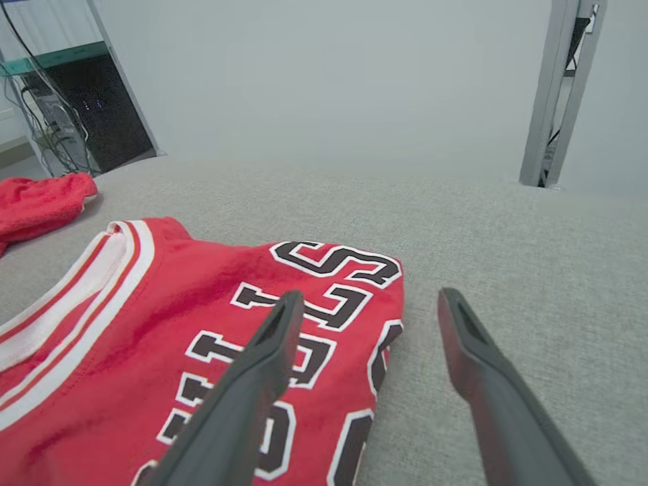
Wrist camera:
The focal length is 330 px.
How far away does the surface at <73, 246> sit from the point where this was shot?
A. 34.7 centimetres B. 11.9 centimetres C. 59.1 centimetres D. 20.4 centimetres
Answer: A. 34.7 centimetres
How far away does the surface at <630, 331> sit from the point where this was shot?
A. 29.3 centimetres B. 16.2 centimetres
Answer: B. 16.2 centimetres
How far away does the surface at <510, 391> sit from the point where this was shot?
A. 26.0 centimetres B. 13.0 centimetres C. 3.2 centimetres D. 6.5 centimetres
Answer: D. 6.5 centimetres
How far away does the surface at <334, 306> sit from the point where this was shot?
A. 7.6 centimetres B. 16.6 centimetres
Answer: B. 16.6 centimetres
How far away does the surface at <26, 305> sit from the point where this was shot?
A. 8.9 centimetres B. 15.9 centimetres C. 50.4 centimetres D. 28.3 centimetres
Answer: D. 28.3 centimetres
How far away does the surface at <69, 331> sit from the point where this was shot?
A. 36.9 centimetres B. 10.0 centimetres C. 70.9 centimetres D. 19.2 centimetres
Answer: D. 19.2 centimetres
